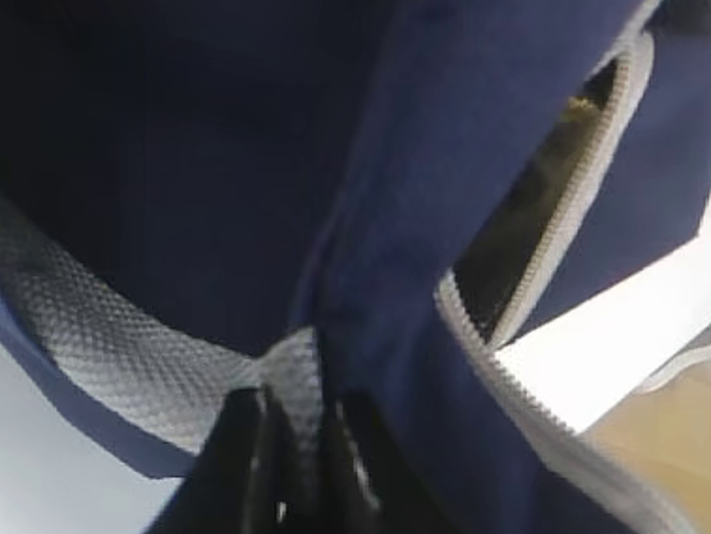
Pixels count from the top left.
lens-to-surface at (533, 360) distance = 386 mm
lens-to-surface at (525, 350) distance = 383 mm
lens-to-surface at (49, 482) distance = 275 mm
